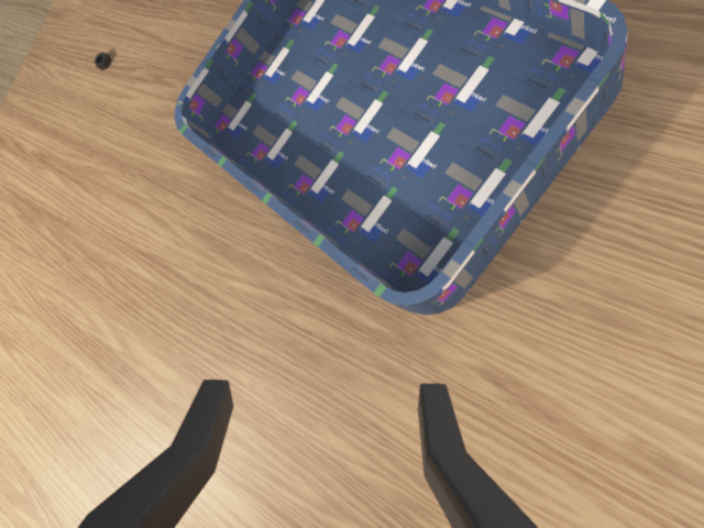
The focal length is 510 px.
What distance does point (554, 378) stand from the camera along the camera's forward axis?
30.5cm

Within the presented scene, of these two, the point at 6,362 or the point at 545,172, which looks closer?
the point at 545,172

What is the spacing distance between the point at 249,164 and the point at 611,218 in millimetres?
287

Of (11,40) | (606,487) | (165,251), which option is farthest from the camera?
(11,40)

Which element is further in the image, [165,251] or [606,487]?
[165,251]

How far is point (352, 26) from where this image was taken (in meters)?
0.429

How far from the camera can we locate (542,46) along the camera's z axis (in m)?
0.353

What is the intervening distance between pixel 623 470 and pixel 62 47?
711mm

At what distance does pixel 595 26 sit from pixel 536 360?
209 mm

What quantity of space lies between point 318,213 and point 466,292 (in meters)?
0.134

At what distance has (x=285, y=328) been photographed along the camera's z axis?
1.291 ft

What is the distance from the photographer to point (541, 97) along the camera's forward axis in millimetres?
345

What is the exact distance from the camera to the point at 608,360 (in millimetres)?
296

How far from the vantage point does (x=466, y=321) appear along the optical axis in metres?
0.335

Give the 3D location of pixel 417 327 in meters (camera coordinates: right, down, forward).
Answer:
(0.045, 0.043, 0.349)

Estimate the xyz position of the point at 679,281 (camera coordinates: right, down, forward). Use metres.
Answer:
(0.186, 0.010, 0.290)

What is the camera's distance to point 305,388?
0.374m
